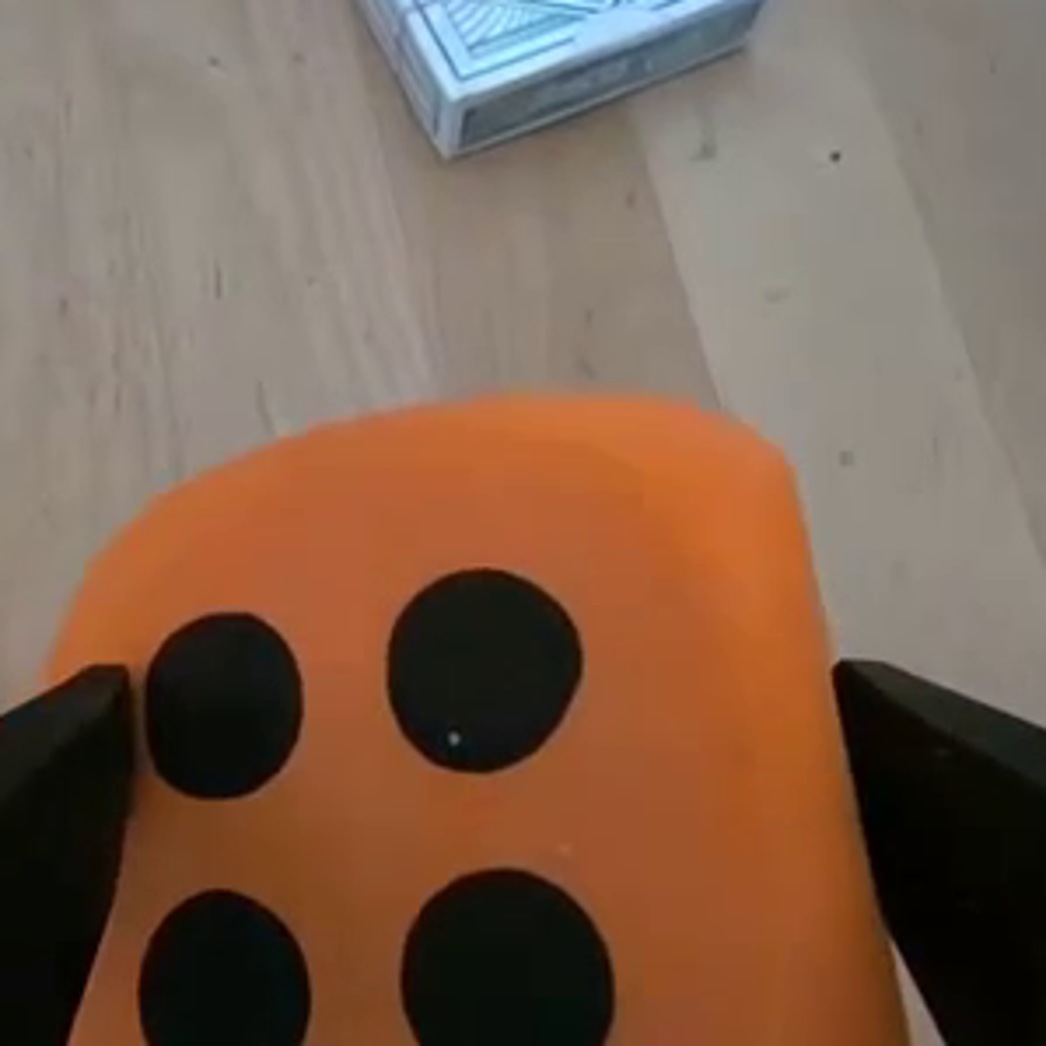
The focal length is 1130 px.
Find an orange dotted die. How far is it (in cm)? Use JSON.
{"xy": [498, 911], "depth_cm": 8.6}
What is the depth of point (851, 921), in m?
0.081
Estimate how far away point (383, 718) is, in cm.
9.3
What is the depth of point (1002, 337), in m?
0.201
